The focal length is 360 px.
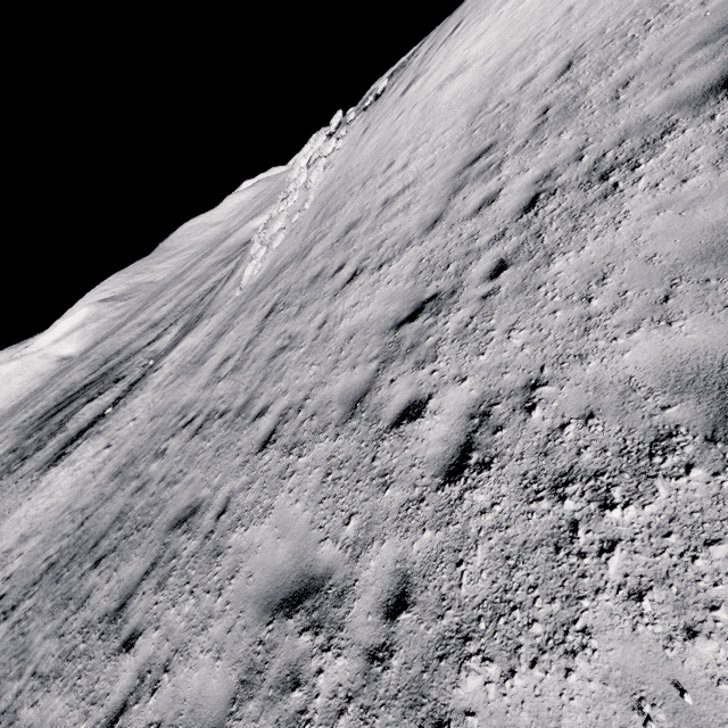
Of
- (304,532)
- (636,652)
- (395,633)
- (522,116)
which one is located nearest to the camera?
(636,652)

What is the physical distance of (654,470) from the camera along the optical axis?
8.36 ft

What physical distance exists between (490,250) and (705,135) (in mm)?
2490

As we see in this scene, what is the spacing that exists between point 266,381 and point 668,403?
733cm

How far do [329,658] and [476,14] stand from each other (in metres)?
17.7

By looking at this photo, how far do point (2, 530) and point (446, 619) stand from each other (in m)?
26.2

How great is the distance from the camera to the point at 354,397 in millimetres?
5613

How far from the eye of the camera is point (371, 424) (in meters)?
4.95

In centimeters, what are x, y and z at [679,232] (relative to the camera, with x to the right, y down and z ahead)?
(304, -127, 351)

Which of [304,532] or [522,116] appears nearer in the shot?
[304,532]

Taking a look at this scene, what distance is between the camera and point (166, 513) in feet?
25.7

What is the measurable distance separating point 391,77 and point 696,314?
59.5 feet

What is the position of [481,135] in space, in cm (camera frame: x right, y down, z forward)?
(262, -508, 810)

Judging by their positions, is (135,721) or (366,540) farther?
(135,721)

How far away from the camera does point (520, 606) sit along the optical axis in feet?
8.54

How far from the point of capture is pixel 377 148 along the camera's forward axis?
42.0 feet

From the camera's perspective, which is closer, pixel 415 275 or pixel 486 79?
pixel 415 275

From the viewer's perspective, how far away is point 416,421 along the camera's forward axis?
173 inches

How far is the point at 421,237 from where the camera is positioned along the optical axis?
7273mm

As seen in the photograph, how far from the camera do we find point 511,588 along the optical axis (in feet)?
8.88

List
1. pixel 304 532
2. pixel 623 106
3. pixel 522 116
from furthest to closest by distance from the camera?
pixel 522 116, pixel 623 106, pixel 304 532

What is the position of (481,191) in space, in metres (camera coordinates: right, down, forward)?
(2.17, -3.17, 6.70)

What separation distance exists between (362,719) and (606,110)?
8.10 metres
